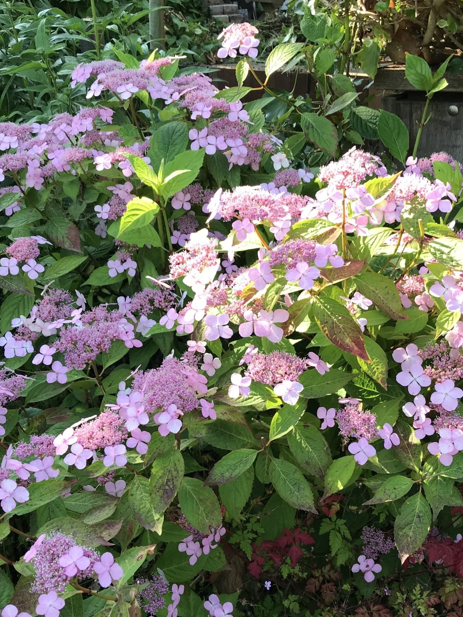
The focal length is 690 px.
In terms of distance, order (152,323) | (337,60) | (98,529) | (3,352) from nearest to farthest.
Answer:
1. (98,529)
2. (152,323)
3. (3,352)
4. (337,60)

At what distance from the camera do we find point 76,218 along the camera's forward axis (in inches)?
61.5

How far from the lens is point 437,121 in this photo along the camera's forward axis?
2.15m

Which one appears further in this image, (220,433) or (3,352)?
(3,352)

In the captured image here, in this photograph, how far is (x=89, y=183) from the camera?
1611 mm

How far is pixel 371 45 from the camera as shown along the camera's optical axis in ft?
6.47

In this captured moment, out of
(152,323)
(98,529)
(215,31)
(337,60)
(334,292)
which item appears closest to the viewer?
(98,529)

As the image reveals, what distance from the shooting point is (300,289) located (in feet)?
3.54

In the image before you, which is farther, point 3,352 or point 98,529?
point 3,352

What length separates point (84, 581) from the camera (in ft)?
3.78

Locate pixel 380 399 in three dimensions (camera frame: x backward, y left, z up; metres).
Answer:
(-1.21, -0.27, -0.16)

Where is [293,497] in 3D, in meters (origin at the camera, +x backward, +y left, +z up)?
(-1.06, -0.10, -0.30)

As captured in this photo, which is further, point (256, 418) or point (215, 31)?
point (215, 31)

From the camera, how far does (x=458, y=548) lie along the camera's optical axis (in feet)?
4.76

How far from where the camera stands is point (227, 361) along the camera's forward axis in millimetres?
1219

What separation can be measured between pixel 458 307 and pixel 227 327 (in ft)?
1.15

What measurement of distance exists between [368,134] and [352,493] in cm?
96

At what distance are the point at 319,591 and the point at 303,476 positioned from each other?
50 cm

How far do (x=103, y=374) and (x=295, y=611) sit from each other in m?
0.66

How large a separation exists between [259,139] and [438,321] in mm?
680

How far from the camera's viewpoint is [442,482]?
110cm

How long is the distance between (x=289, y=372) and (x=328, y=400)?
235mm

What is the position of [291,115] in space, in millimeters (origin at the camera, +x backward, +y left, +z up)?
(-2002, -172, 549)
